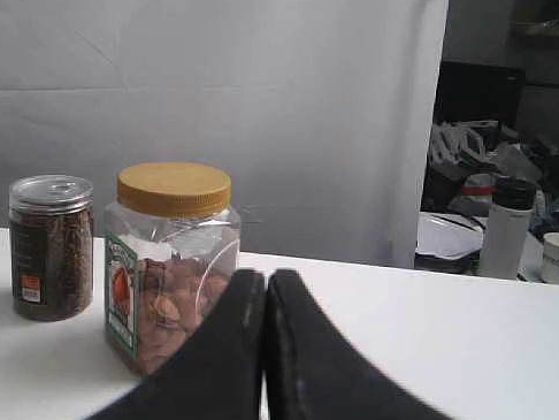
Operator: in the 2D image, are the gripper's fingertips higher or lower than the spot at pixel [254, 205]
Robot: Lower
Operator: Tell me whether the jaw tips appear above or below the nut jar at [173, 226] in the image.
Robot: Below
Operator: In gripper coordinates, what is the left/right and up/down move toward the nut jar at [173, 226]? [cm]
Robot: 6 cm to the left, 12 cm down
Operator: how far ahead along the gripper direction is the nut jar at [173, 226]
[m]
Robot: Approx. 0.30 m
